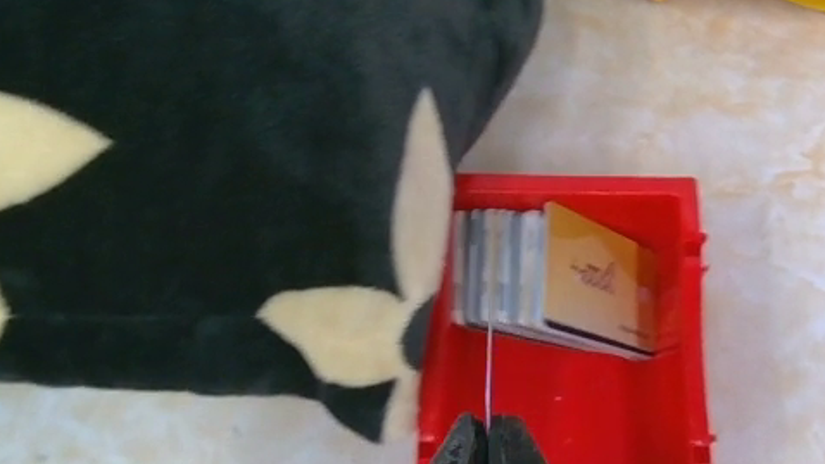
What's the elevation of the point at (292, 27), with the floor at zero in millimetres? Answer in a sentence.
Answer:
It's 165 millimeters up.
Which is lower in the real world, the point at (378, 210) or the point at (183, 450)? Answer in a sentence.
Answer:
The point at (183, 450) is lower.
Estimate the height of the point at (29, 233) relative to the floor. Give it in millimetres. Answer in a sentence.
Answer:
Its height is 129 millimeters.
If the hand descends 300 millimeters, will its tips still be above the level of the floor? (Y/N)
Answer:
N
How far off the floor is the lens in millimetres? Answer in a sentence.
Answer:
The camera is at 389 millimeters.
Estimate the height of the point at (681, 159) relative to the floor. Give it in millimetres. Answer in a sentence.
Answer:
Its height is 0 millimeters.
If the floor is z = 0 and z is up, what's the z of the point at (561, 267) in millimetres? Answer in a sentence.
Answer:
Its height is 67 millimeters.
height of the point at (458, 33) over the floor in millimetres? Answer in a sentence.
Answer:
Its height is 118 millimeters.
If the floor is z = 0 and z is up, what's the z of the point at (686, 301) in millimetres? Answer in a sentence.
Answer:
It's 77 millimeters up.
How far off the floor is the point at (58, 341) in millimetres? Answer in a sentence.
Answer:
Its height is 81 millimeters.
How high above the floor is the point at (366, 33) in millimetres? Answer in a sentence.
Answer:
It's 152 millimeters up.
